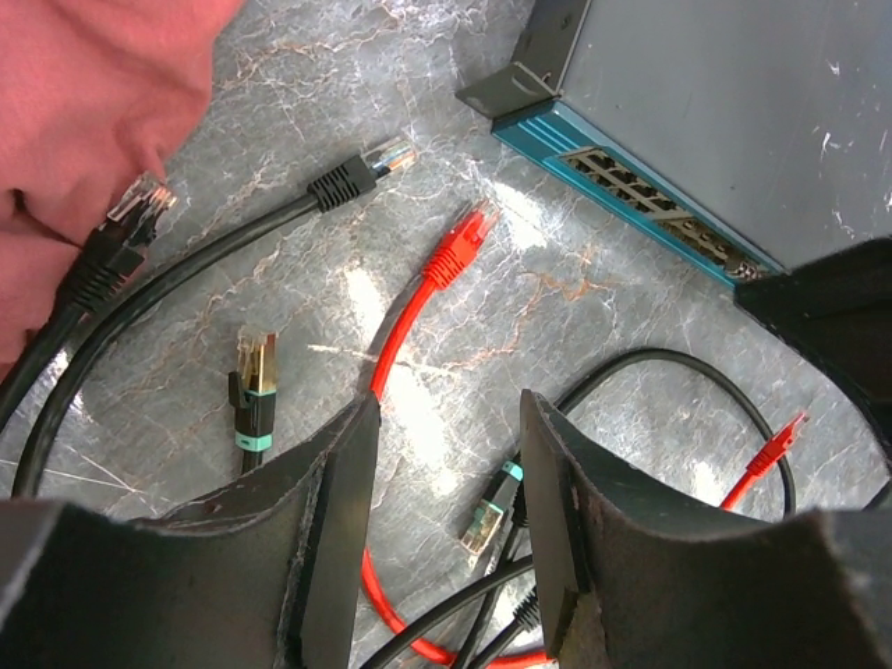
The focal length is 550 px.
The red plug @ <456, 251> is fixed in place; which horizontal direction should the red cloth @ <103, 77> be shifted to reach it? right
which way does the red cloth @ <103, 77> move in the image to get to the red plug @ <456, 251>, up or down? down
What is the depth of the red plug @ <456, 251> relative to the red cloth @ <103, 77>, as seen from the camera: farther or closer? farther
